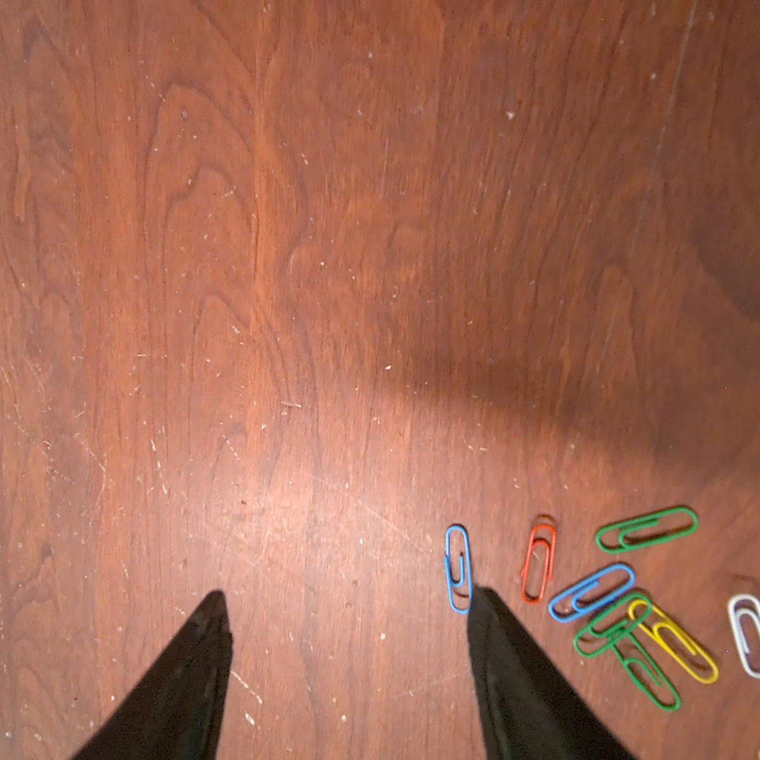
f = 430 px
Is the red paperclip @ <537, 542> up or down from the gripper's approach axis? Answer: Down
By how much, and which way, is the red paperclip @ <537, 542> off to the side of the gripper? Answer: Right: 6.0 cm
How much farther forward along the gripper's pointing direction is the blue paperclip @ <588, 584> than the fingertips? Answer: 3.4 cm
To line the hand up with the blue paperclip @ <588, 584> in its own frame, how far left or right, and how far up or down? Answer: Right: 7.6 cm / down: 3.2 cm
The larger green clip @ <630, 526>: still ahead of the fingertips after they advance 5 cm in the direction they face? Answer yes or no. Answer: No
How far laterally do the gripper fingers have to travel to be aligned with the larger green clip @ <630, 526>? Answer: Right: 8.6 cm
